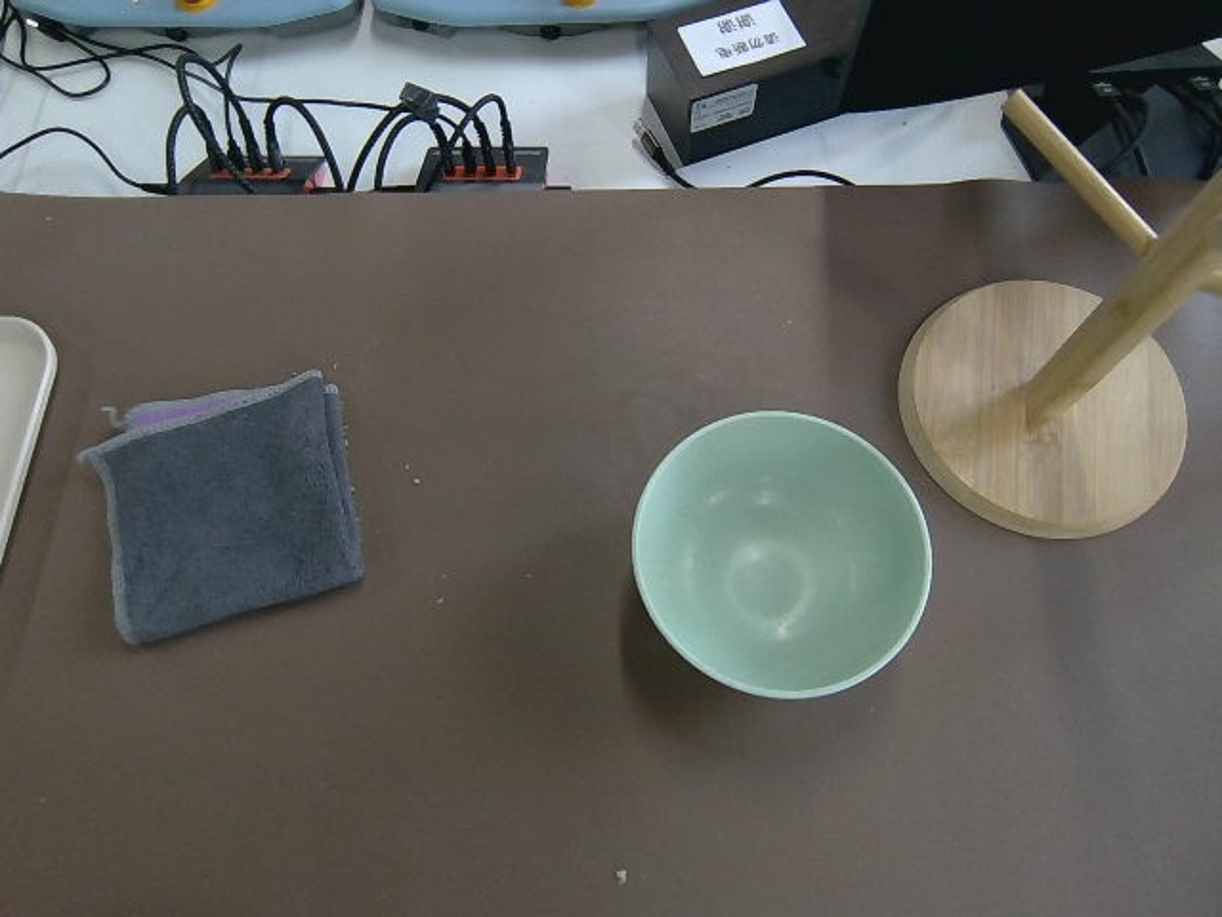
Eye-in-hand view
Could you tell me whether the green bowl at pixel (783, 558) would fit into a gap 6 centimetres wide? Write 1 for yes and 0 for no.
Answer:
0
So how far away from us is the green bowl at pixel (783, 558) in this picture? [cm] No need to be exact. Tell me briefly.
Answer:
44 centimetres from the camera.
